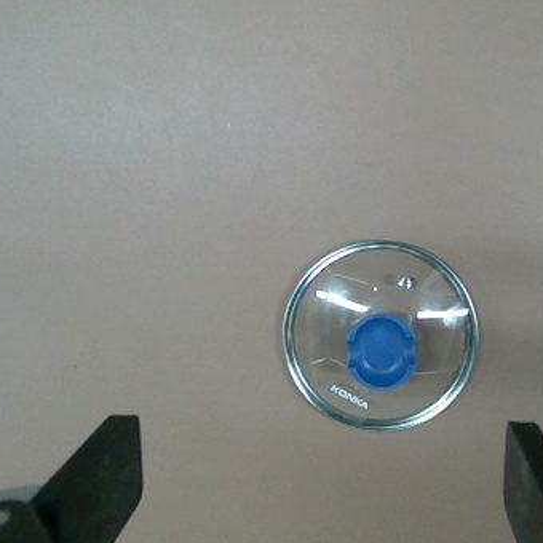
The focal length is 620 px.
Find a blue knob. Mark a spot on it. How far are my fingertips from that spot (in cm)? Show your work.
Where the fingertips would meet: pixel (323, 456), depth ≈ 16.4 cm
Blue knob: pixel (380, 342), depth ≈ 50.1 cm
Ahead = object depth - fingertip depth = 50.1 - 16.4 = 33.7 cm
Right of the fingertips ≈ 2.5 cm
Down from the fingertips ≈ 3.5 cm
Total distance = sqrt(ahead^2 + right^2 + down^2) = sqrt(33.7^2 + 2.5^2 + 3.5^2) = 34.0 cm
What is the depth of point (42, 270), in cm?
55.1
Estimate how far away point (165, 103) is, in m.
0.543
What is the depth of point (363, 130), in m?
0.546
